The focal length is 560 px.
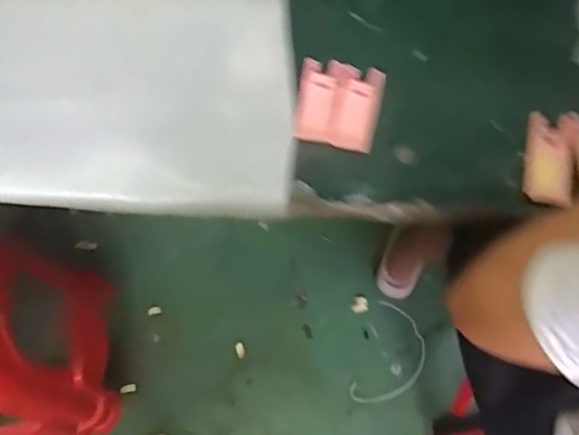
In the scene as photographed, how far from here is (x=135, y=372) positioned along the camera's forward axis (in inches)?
49.04

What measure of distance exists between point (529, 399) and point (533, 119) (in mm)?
303

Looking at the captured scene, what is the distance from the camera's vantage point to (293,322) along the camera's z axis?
1286mm

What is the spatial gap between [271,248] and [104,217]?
420 mm

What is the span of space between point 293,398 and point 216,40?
82.7 cm

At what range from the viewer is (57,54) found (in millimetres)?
694

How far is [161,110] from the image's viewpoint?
67.9 cm

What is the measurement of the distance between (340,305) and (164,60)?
2.535 ft

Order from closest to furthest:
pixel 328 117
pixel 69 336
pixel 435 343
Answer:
1. pixel 328 117
2. pixel 69 336
3. pixel 435 343

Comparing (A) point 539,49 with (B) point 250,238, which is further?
(B) point 250,238

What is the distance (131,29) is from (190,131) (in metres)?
0.15

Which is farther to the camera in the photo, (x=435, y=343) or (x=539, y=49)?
(x=435, y=343)

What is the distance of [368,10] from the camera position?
2.297 ft

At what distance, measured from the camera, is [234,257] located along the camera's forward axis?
1.32 meters

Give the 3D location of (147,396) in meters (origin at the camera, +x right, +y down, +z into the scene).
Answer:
(-0.317, 0.400, 1.237)

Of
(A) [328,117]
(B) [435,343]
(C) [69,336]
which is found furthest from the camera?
(B) [435,343]

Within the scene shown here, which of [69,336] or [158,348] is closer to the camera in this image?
[69,336]

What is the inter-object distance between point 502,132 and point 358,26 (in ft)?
0.70

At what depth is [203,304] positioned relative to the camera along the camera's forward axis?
51.20 inches

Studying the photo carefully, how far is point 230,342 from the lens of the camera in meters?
1.28

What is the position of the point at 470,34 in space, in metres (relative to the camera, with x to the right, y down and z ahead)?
(0.214, -0.215, 0.683)

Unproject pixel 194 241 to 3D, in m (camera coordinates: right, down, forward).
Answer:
(-0.223, 0.057, 1.314)

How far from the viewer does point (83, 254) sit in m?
1.31
